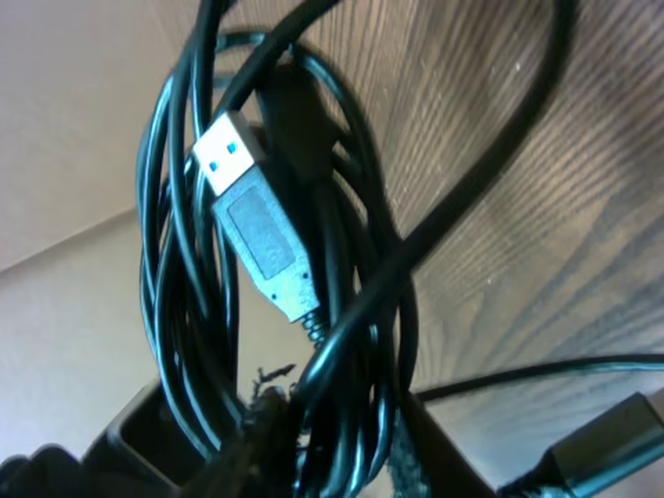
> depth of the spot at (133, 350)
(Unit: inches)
33.3
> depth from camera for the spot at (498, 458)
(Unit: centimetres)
34.8
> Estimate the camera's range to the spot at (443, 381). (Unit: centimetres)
36.3
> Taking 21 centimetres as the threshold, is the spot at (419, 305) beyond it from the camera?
Yes
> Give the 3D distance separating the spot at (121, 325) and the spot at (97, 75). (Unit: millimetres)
450
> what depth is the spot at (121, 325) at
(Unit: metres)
0.855
